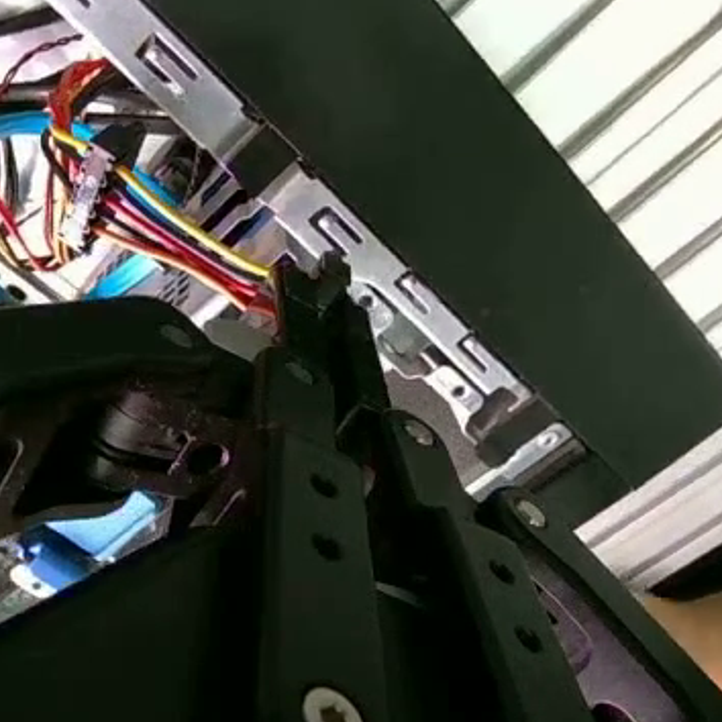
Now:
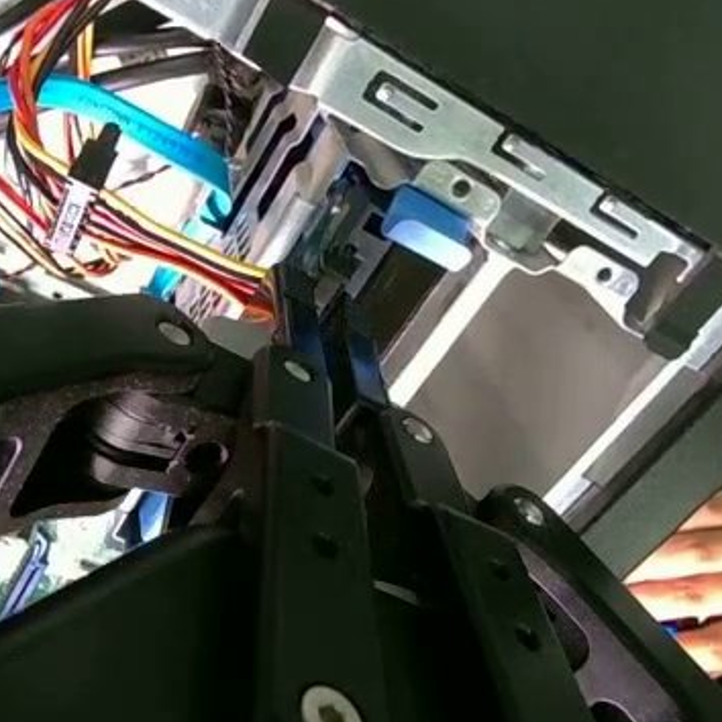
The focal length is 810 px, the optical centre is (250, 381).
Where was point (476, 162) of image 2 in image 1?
[380, 288]
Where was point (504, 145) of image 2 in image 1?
[404, 282]
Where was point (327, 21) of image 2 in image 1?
[296, 161]
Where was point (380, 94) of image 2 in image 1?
[322, 223]
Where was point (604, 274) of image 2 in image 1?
[459, 391]
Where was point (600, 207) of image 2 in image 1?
[464, 343]
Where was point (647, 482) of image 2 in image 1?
hidden
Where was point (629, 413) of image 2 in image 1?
hidden
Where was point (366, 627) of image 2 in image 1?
on the gripper
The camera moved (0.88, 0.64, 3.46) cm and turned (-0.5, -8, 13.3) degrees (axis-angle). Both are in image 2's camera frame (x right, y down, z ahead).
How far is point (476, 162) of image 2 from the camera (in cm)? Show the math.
In image 1: (380, 288)
Lens distortion: small
Corrected for the turn = (380, 288) rotated by (0.5, 8, -13.3) degrees = (472, 236)
Disparity in y = 236 - 162 = 74 px
Pixels from centre = 236 - 381 = -145 px
Depth = (focal length * move down - pixels from centre * move ahead) / disparity = (810 * 0.64 - (-145) * 3.46) / 74 = (518.4 - (-501.7)) / 74 = 1020.1 / 74 = 13.8 cm
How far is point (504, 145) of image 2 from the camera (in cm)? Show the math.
In image 1: (404, 282)
Lens distortion: small
Corrected for the turn = (404, 282) rotated by (0.5, 8, -13.3) degrees = (495, 224)
Disparity in y = 224 - 145 = 79 px
Pixels from centre = 224 - 381 = -157 px
Depth = (focal length * move down - pixels from centre * move ahead) / disparity = (810 * 0.64 - (-157) * 3.46) / 79 = (518.4 - (-543.22)) / 79 = 1061.62 / 79 = 13.4 cm
